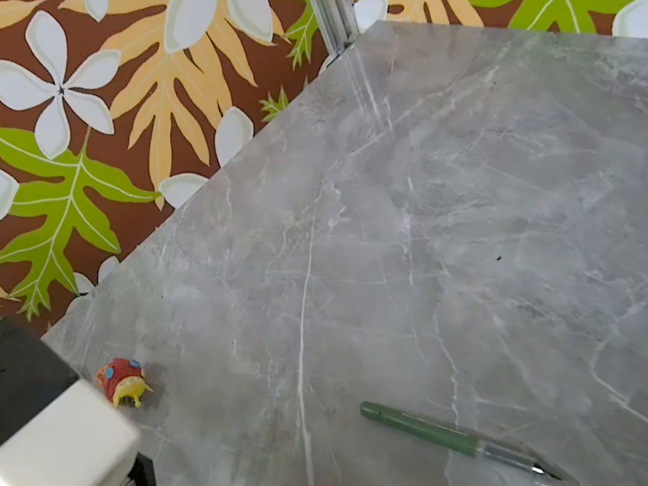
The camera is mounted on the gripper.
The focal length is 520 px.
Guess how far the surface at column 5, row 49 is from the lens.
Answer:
52.3 cm, roughly.
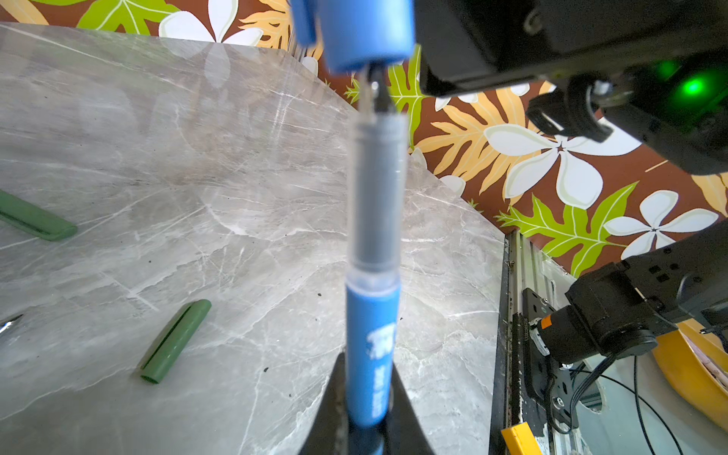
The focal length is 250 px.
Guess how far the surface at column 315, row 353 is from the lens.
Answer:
23.4 cm, roughly.
